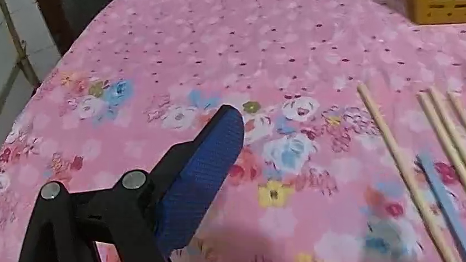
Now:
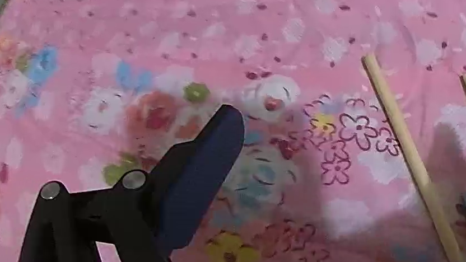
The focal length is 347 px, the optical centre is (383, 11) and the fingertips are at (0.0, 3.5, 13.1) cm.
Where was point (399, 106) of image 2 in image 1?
[380, 110]
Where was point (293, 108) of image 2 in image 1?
[315, 114]
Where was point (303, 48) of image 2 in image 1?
[320, 83]
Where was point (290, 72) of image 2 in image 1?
[313, 95]
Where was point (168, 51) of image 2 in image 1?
[230, 84]
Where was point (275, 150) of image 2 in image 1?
[304, 135]
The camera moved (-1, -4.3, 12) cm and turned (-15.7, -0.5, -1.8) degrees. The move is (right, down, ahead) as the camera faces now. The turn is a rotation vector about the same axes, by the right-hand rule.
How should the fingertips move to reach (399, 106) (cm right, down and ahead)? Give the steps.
In image 1: (380, 110)
Lens distortion: small
Without the rotation = (380, 110) rotated by (15.7, 0.5, 1.8) degrees = (382, 12)
Disparity in y = 12 - 106 = -94 px
Pixels from centre = 12 - 11 = 1 px
Depth = (focal length * move down - pixels from centre * move ahead) / disparity = (347 * (-4.3) - 1 * 12) / (-94) = (-1492.1 - 12) / (-94) = -1504.1 / (-94) = 16.0 cm
Right of the camera = (x - centre x) * depth / focal length = (399 - 383) * 16.0 / 347 = 0.7 cm
Down from the camera = (y - centre y) * depth / focal length = (106 - 11) * 16.0 / 347 = 4.4 cm
Offset = (right, down, depth) - fingertips = (0.7, 4.4, 16.0) - (0.0, 3.5, 13.1) = (0.7, 0.9, 2.9) cm
Is that point where the fingertips would close? no
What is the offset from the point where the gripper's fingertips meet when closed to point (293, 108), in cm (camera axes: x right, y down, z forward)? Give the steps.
In image 1: (315, 114)
Lens distortion: small
Without the rotation = (315, 114) rotated by (15.7, 0.5, 1.8) degrees = (319, 14)
Disparity in y = 14 - 108 = -94 px
Pixels from centre = 14 - 11 = 3 px
Depth = (focal length * move down - pixels from centre * move ahead) / disparity = (347 * (-4.3) - 3 * 12) / (-94) = (-1492.1 - 36) / (-94) = -1528.1 / (-94) = 16.3 cm
Right of the camera ~ -4.4 cm
Down from the camera ~ 4.8 cm
Offset = (right, down, depth) - fingertips = (-4.4, 4.8, 16.3) - (0.0, 3.5, 13.1) = (-4.4, 1.3, 3.2) cm
Is that point where the fingertips would close? no
